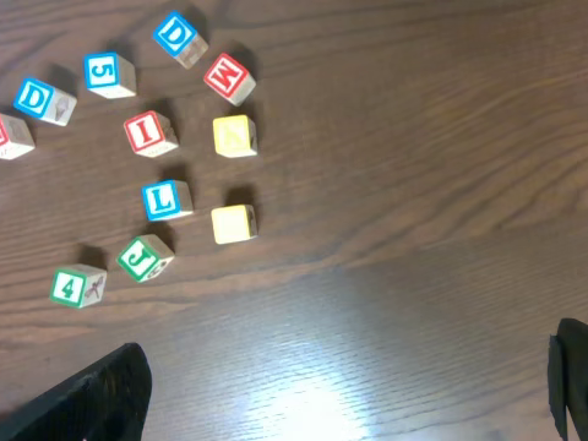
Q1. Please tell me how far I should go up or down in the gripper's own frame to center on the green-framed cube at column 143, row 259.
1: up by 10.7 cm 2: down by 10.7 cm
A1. 2

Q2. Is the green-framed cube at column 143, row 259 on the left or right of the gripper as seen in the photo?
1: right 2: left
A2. 2

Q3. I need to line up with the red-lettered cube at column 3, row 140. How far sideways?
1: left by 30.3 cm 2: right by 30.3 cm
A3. 1

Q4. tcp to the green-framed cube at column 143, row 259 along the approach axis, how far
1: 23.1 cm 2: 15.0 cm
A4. 1

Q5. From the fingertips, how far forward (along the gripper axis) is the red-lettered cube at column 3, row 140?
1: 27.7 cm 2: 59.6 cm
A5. 1

